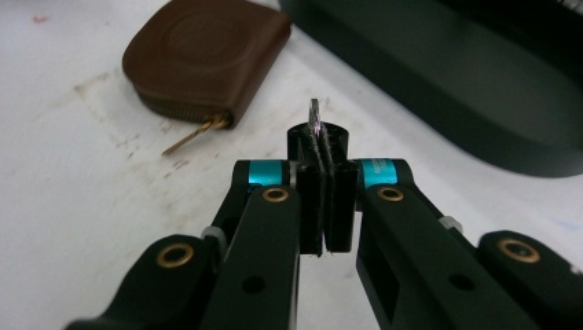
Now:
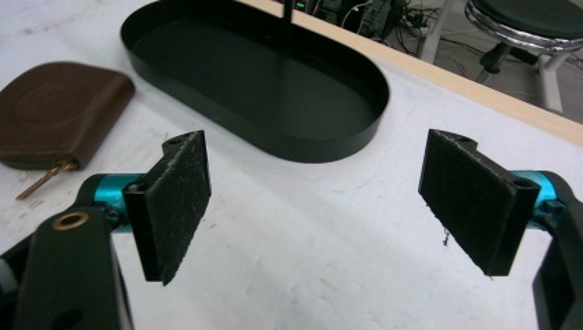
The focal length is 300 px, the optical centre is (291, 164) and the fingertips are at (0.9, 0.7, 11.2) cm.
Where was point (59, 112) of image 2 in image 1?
[215, 52]
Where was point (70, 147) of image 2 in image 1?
[228, 100]
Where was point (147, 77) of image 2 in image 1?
[300, 23]
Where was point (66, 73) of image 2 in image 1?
[220, 4]
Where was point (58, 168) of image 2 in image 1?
[210, 124]
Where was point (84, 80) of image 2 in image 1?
[241, 16]
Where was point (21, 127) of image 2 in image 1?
[174, 64]
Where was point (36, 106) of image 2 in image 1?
[190, 41]
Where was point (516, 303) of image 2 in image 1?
out of view
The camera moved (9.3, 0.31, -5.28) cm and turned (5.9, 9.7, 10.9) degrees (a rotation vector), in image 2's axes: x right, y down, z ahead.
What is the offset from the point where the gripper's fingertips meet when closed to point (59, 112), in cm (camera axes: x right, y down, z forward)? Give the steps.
Same point in image 1: (215, 52)
Lens distortion: small
Corrected for the turn = (215, 52) rotated by (-5.9, -9.7, -10.9) degrees = (143, 102)
Disparity in x = 143 - 59 = 84 px
Pixels from centre = 143 - 291 = -148 px
Depth = (focal length × move right - pixels from centre × move ahead) / disparity = (300 × 9.3 - (-148) × (-5.28)) / 84 = (2790 - 781.44) / 84 = 2008.56 / 84 = 23.9 cm
Right of the camera = (x - centre x) × depth / focal length = (59 - 291) × 23.9 / 300 = -18.5 cm
Down from the camera = (y - centre y) × depth / focal length = (112 - 164) × 23.9 / 300 = -4.1 cm
From the fingertips = (right, down, depth) - fingertips = (-18.5, -4.1, 23.9) - (0.9, 0.7, 11.2) = (-19.4, -4.8, 12.7) cm
If I closed now, would that point be between the fingertips? no
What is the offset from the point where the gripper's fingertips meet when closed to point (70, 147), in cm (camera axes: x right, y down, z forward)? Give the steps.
Same point in image 1: (228, 100)
Lens distortion: small
Corrected for the turn = (228, 100) rotated by (-5.9, -9.7, -10.9) degrees = (165, 147)
Disparity in x = 165 - 70 = 95 px
Pixels from centre = 165 - 291 = -126 px
Depth = (focal length × move right - pixels from centre × move ahead) / disparity = (300 × 9.3 - (-126) × (-5.28)) / 95 = (2790 - 665.28) / 95 = 2124.72 / 95 = 22.4 cm
Right of the camera ≈ -16.7 cm
Down from the camera ≈ -1.3 cm
From the fingertips = (right, down, depth) - fingertips = (-16.7, -1.3, 22.4) - (0.9, 0.7, 11.2) = (-17.6, -2.0, 11.2) cm
If I closed now, would that point be between the fingertips? no
